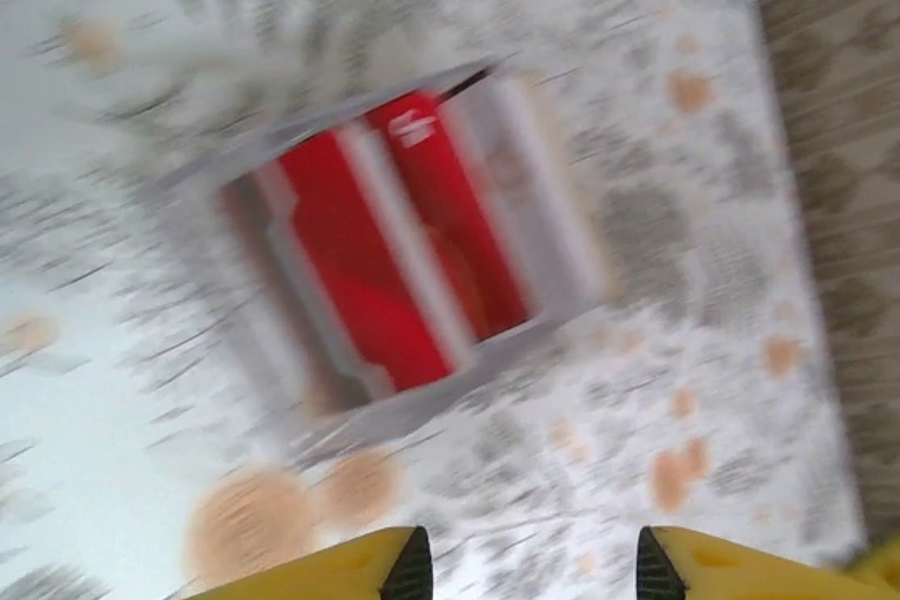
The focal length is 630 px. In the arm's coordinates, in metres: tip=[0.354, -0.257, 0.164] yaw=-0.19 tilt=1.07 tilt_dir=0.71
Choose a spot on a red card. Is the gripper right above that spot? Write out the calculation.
Red card: pixel (440, 186)
Where the gripper would land: (171, 540)
Error right in the picture ~ 0.046 m
Error up in the picture ~ 0.112 m
Picture right, in the arm's axes = (cos(yaw), sin(yaw)) = (cos(-0.19), sin(-0.19)) = (0.982, -0.189)
Picture up, in the arm's axes = (-sin(yaw), cos(yaw)) = (0.189, 0.982)
Move = error right * picture right + error up * picture up = 0.046 * (0.982, -0.189) + 0.112 * (0.189, 0.982) = (0.066, 0.101) m
New position = tip + move = (0.354, -0.257) + (0.066, 0.101) = (0.420, -0.156) m
Distance to move = sqrt(0.066**2 + 0.101**2) = 0.121 m
Lined up (within 0.02 m)? 0.121 >= 0.02, so no
